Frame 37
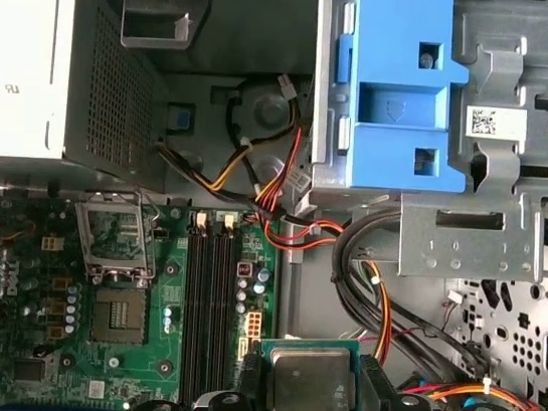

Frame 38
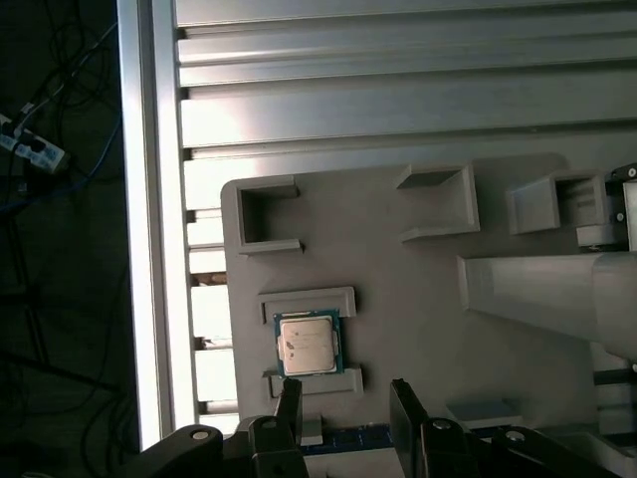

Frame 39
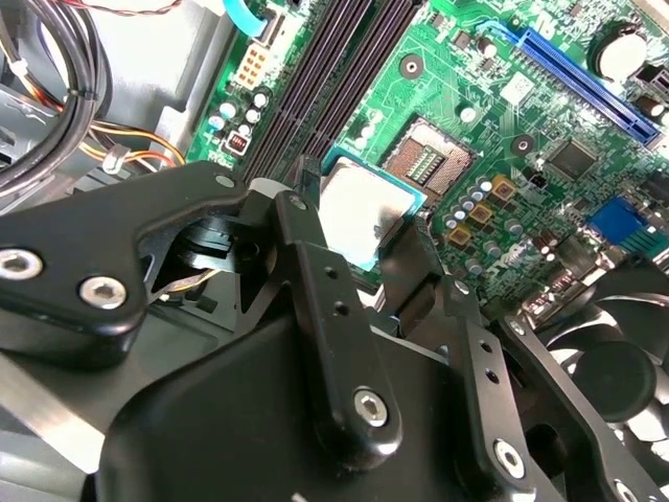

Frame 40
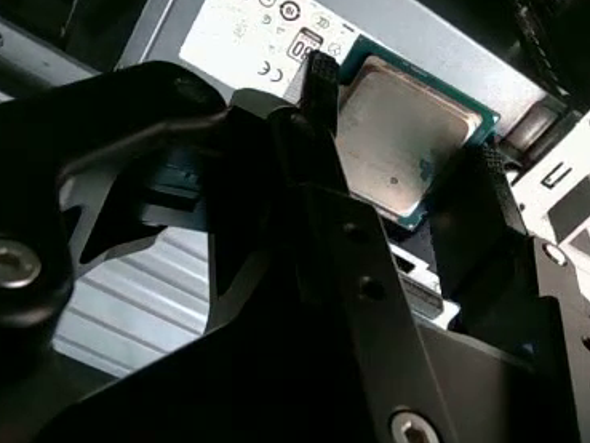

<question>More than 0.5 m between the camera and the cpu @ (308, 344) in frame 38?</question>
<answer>No</answer>
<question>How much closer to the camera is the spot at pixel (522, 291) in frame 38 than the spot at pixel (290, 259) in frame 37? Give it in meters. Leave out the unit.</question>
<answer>0.139</answer>
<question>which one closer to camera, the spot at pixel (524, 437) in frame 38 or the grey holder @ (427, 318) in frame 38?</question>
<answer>spot at pixel (524, 437) in frame 38</answer>
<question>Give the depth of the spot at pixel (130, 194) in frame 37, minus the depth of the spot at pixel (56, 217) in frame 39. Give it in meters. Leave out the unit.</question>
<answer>0.207</answer>
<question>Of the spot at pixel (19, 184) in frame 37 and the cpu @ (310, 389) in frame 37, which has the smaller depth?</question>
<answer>cpu @ (310, 389) in frame 37</answer>
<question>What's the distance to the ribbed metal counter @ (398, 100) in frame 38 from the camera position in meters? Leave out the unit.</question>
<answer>0.253</answer>
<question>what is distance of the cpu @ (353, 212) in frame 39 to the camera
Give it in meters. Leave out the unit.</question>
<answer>0.149</answer>
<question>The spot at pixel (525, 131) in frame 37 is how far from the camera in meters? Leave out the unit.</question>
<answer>0.164</answer>
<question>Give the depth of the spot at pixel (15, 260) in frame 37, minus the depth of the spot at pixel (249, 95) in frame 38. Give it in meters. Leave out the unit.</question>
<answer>0.050</answer>
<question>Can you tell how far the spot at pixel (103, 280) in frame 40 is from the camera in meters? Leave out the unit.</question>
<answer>0.525</answer>
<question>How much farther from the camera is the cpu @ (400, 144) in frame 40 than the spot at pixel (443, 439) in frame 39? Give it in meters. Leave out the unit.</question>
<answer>0.069</answer>
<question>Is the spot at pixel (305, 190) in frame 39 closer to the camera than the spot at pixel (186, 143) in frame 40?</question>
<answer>No</answer>
